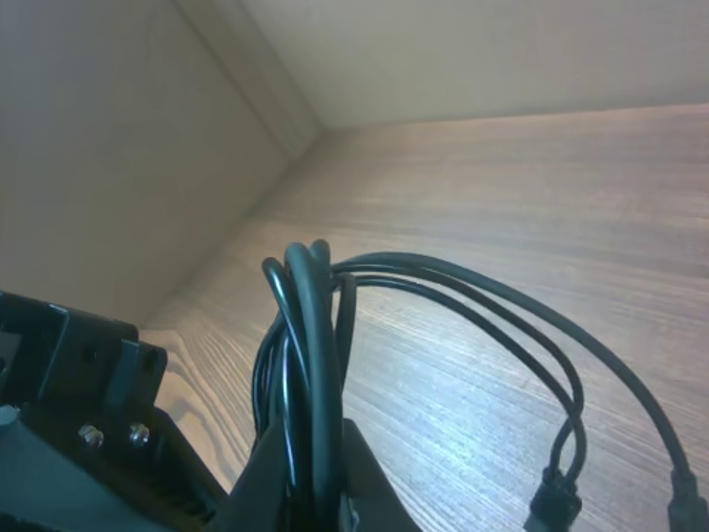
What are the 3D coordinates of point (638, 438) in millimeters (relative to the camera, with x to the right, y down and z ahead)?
(202, 123, 357)

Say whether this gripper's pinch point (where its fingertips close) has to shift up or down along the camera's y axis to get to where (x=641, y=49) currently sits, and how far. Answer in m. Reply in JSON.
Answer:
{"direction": "up", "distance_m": 0.276}

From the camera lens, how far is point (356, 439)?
0.081 m

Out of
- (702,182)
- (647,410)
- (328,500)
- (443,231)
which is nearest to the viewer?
(328,500)

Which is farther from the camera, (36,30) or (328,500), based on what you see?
(36,30)

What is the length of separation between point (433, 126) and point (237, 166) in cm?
40.5

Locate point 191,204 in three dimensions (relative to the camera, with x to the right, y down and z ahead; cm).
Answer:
(-32.7, -12.2, 93.4)

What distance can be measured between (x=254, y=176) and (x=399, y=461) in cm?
71.6

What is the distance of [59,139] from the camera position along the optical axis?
788 millimetres

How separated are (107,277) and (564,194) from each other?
0.773 meters

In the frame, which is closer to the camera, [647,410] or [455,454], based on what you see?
[647,410]

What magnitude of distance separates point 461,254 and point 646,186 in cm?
19.6

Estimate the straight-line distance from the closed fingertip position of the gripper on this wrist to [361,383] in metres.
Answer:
0.442

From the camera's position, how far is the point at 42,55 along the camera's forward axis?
29.75 inches

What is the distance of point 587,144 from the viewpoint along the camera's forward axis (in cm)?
59.7

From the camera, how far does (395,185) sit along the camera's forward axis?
0.770m

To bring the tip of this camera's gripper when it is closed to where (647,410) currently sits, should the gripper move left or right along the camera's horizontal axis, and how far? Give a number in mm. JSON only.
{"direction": "right", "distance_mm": 219}

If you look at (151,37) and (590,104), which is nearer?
(590,104)

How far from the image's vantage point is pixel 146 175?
0.877 metres

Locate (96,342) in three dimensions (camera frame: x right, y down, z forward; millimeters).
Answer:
(-87, 26, 156)

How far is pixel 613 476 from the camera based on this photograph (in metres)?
0.349

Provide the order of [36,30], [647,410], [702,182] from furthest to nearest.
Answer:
[36,30] → [702,182] → [647,410]

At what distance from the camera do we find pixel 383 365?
0.528m

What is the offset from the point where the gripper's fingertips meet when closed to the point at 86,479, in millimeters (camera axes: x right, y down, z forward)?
(-54, 15, 11)

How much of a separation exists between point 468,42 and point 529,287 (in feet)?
1.249

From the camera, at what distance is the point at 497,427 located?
0.415 m

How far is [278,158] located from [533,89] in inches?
21.16
